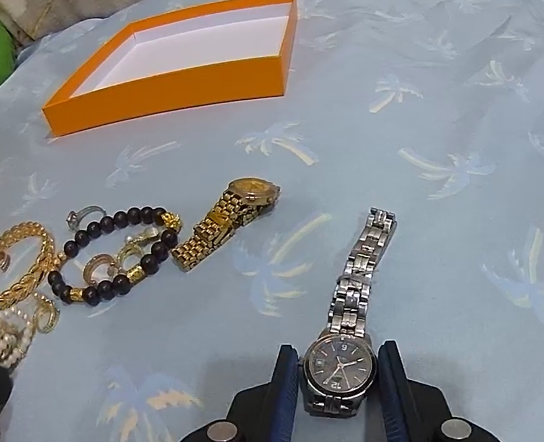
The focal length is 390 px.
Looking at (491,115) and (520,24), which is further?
(520,24)

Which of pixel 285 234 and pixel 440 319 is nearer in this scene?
pixel 440 319

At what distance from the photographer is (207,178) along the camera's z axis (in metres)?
0.209

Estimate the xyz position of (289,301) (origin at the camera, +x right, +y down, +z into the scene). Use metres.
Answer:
(0.007, 0.030, 0.145)

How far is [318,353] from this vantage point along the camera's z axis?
0.376 feet

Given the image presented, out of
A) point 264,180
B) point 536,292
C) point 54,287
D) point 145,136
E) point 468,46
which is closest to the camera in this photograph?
point 536,292

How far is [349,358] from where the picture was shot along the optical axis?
112 millimetres

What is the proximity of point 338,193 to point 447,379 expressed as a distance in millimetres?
102

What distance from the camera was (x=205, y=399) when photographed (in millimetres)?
122

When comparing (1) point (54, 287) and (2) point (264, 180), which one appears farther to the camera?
(2) point (264, 180)

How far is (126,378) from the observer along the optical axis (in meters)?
0.132

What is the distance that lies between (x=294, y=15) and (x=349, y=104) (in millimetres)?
178

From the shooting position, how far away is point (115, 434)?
117mm

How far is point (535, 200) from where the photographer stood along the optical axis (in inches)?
6.29

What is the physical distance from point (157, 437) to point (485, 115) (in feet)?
0.812

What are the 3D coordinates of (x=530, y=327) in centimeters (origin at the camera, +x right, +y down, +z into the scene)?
(9.4, 3.8, 11.5)

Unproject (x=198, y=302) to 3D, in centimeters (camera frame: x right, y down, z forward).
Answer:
(-3.0, 3.2, 15.2)

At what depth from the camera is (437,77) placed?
25.9 centimetres

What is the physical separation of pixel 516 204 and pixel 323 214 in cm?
9.4

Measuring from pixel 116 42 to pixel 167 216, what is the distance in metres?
0.318

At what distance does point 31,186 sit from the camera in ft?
0.820

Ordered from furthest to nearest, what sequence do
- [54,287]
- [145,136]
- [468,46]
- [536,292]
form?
[468,46], [145,136], [54,287], [536,292]

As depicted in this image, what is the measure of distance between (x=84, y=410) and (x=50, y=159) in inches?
8.47
